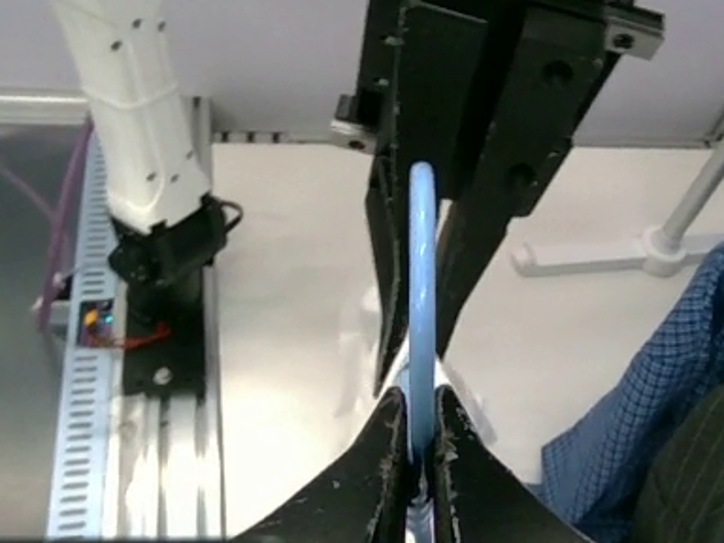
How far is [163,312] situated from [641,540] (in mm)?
446

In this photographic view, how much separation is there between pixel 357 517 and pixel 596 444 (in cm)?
47.2

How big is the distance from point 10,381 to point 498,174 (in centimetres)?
57.2

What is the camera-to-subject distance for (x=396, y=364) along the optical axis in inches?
8.85

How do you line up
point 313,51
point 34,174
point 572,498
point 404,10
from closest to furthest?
1. point 404,10
2. point 572,498
3. point 34,174
4. point 313,51

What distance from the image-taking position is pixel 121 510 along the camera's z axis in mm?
593

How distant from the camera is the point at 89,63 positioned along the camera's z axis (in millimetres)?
498

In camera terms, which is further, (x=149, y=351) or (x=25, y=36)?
(x=25, y=36)

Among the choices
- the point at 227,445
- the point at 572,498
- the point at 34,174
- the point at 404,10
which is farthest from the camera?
the point at 34,174

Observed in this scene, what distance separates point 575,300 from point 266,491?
1.261 feet

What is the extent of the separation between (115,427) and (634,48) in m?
0.56

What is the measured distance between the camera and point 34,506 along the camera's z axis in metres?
0.59

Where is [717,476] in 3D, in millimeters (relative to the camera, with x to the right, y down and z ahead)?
(203, 117, 399)

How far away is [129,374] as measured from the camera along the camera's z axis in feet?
2.18

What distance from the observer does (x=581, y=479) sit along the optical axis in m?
0.53

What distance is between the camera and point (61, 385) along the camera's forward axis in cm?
65.6

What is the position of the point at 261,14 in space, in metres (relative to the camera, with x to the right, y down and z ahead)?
(-0.108, -0.281, 0.833)

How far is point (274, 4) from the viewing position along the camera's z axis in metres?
0.83

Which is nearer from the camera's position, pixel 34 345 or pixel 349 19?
pixel 34 345

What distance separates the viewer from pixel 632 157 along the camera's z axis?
0.95m

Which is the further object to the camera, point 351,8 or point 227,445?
point 351,8

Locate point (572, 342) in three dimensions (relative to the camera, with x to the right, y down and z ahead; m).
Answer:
(0.219, 0.073, 0.749)

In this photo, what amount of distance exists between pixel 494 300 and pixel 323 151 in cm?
27.8
